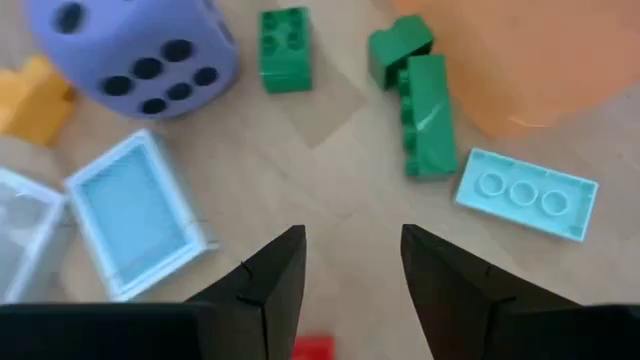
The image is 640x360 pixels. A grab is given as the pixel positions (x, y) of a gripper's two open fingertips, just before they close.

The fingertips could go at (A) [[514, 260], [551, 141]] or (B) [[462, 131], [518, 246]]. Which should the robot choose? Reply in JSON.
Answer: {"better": "A", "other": "blocked"}

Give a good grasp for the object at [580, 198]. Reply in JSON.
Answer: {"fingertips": [[504, 242], [531, 149]]}

